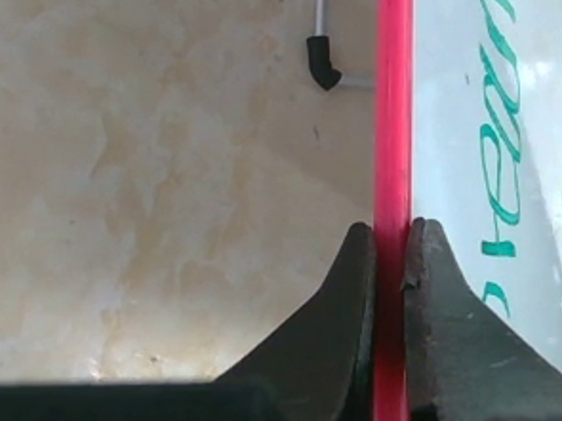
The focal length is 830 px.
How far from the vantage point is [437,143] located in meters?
0.160

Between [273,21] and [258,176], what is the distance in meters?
0.074

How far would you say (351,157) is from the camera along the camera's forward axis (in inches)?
15.41

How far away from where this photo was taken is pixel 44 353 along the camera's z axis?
0.343 metres

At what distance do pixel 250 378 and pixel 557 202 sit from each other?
215 millimetres

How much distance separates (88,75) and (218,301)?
0.111 metres

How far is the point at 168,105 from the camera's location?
36.6 cm

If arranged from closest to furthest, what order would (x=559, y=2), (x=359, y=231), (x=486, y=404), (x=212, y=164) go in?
(x=486, y=404) → (x=359, y=231) → (x=559, y=2) → (x=212, y=164)

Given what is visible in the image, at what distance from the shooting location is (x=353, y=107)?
1.294 feet

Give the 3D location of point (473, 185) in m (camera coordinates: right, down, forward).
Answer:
(0.044, -0.006, 0.182)

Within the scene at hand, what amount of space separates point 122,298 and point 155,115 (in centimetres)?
7.8

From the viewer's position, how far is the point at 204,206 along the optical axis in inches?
14.45

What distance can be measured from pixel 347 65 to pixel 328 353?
319 mm

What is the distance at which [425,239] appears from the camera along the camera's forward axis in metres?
0.129

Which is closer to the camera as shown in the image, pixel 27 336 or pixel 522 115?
pixel 522 115

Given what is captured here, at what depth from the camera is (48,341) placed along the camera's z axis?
1.127 feet

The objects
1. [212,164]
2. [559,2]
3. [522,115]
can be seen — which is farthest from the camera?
[212,164]

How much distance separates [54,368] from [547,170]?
0.206 meters

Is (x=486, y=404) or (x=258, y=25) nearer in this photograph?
(x=486, y=404)

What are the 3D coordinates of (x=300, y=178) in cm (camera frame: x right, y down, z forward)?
(1.0, -1.5, 38.2)

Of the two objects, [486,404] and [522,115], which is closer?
[486,404]

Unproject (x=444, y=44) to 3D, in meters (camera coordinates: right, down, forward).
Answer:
(0.034, -0.034, 0.164)

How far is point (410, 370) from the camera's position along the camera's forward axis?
83mm
